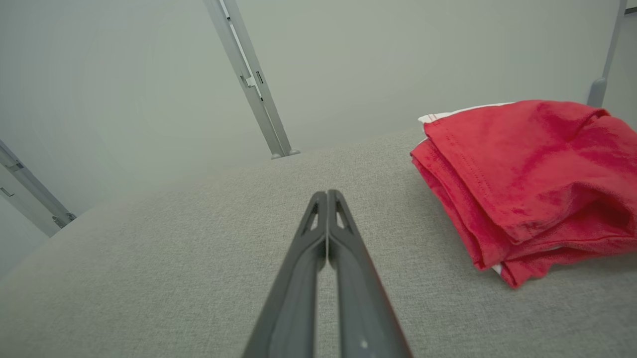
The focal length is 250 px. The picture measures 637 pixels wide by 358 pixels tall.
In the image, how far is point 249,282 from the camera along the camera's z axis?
0.25m

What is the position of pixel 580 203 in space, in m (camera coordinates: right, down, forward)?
(0.178, 0.017, 0.160)

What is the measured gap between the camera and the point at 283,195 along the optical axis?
35.5cm

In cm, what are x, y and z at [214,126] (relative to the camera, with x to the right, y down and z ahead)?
(-34.6, -17.4, 81.7)

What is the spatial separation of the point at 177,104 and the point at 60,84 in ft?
1.31

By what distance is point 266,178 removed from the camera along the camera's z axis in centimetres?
42.0

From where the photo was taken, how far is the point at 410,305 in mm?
188

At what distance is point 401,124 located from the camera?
30.51 inches

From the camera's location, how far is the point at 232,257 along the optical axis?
279 mm

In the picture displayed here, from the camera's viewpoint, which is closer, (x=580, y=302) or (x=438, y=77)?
(x=580, y=302)

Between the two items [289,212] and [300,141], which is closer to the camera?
[289,212]

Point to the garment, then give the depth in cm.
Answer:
(522, 174), 18.9 cm

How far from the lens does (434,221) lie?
9.60 inches

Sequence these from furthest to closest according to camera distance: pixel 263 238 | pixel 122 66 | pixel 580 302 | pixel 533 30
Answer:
1. pixel 122 66
2. pixel 533 30
3. pixel 263 238
4. pixel 580 302

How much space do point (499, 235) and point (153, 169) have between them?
42.13 inches

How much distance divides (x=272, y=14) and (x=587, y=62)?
2.893 feet

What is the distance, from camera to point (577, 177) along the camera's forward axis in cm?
17.1

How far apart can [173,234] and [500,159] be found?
402 mm
